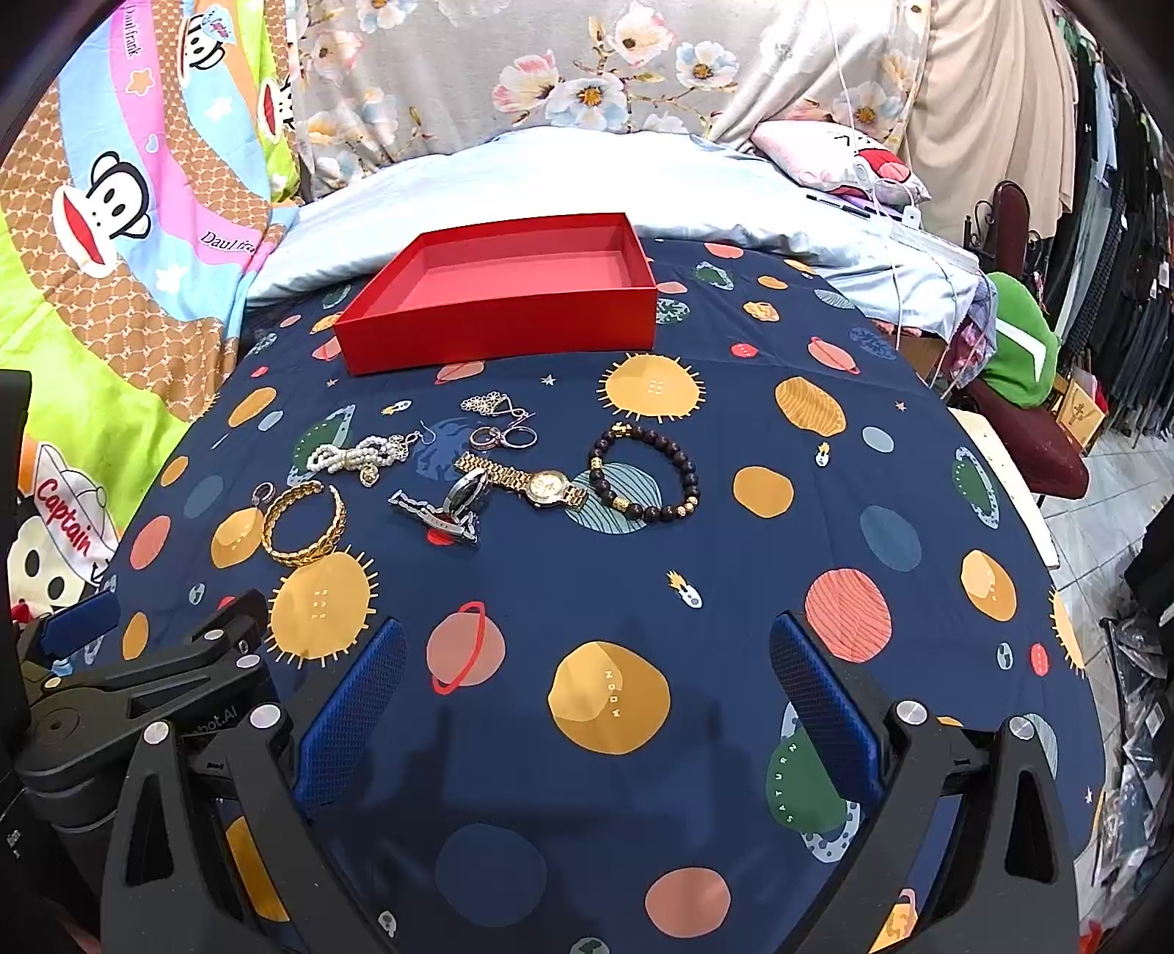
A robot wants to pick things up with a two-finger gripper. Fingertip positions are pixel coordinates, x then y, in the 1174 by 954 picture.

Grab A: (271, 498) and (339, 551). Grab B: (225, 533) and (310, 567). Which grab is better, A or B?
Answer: A

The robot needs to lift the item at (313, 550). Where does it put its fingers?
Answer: [[257, 563], [354, 488]]

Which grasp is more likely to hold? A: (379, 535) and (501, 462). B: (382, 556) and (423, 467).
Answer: B

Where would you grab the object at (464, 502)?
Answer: [[382, 489], [509, 506]]

